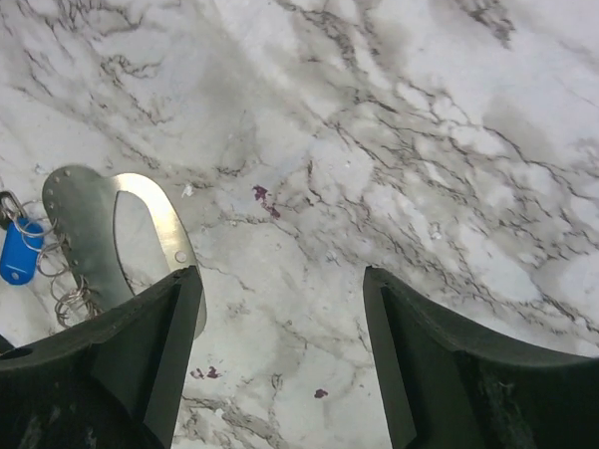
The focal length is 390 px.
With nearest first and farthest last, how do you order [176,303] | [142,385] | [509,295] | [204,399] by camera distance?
[142,385] → [176,303] → [509,295] → [204,399]

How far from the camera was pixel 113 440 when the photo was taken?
0.081 metres

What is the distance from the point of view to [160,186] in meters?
0.248

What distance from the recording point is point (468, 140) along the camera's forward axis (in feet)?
0.789

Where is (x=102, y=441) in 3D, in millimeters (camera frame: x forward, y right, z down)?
(77, -40, 44)

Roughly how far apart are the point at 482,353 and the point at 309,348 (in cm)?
21.8

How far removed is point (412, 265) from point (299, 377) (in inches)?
4.46

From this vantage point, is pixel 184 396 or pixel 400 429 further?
pixel 184 396

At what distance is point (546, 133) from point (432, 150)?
7.1cm

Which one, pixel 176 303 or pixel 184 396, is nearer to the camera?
pixel 176 303

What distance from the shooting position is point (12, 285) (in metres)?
0.264

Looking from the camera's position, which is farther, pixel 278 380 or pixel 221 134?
pixel 278 380

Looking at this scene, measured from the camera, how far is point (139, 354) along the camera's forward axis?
94 millimetres

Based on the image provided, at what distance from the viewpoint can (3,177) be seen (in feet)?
0.812

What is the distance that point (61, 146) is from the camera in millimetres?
243

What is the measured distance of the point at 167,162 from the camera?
0.802 ft

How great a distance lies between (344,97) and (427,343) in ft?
0.609

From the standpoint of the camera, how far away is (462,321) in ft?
0.298

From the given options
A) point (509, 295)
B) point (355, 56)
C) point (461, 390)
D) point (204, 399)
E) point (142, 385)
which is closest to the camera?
point (461, 390)

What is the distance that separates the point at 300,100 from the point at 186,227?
4.27 inches

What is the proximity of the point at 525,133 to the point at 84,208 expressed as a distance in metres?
0.283

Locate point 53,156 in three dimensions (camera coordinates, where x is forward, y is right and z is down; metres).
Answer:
(0.244, -0.156, -0.043)

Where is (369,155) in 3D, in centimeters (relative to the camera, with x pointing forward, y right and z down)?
(24.3, 4.3, -4.3)
